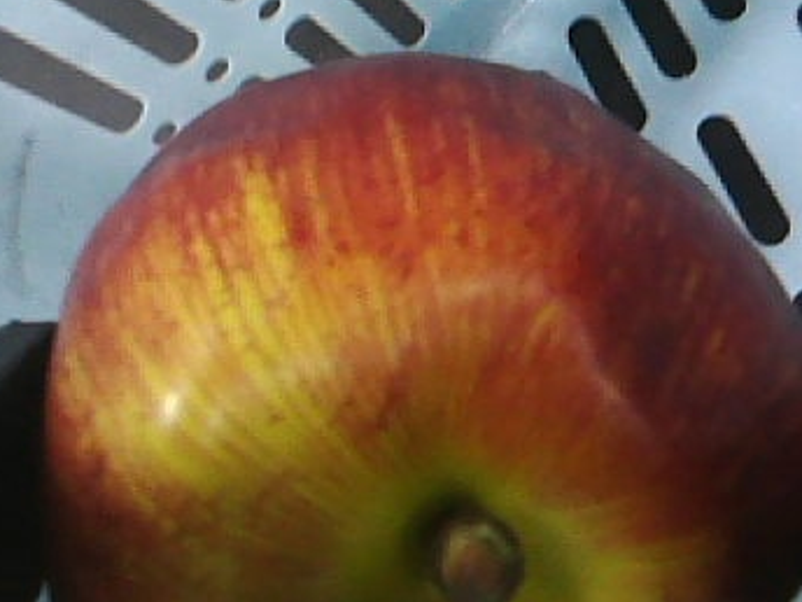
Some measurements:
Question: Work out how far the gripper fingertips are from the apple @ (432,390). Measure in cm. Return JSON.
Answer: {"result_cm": 3.5}

